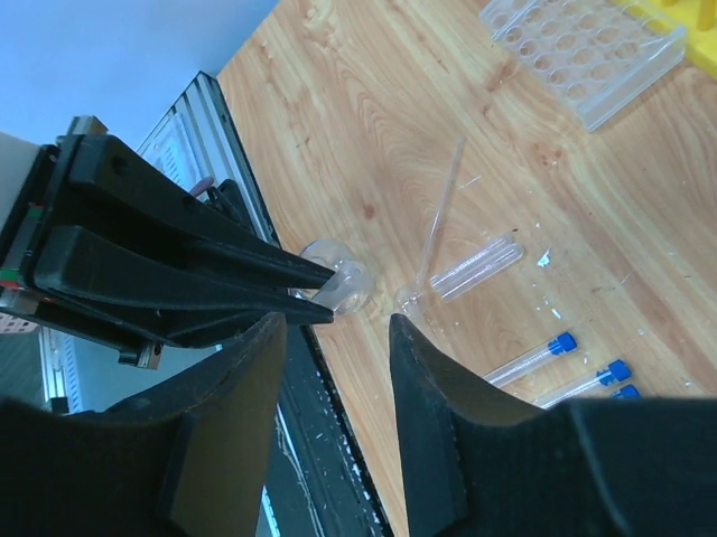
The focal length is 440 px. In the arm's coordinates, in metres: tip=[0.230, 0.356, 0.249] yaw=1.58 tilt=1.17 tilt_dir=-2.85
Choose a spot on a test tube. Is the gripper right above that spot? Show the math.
Test tube: at (564, 344)
Where the gripper would land: (511, 345)
Error right in the picture ~ 0.040 m
Error up in the picture ~ 0.000 m
Picture right, in the arm's axes = (cos(yaw), sin(yaw)) = (cos(1.58), sin(1.58)) = (-0.009, 1.000)
Picture up, in the arm's axes = (-sin(yaw), cos(yaw)) = (-1.000, -0.009)
Move = error right * picture right + error up * picture up = 0.040 * (-0.009, 1.000) + 0.000 * (-1.000, -0.009) = (0.000, 0.040) m
Target = tip + move = (0.230, 0.356) + (0.000, 0.040) = (0.230, 0.396) m
Distance to move = sqrt(0.000**2 + 0.040**2) = 0.040 m
Lined up (within 0.02 m)? 0.040 >= 0.02, so no
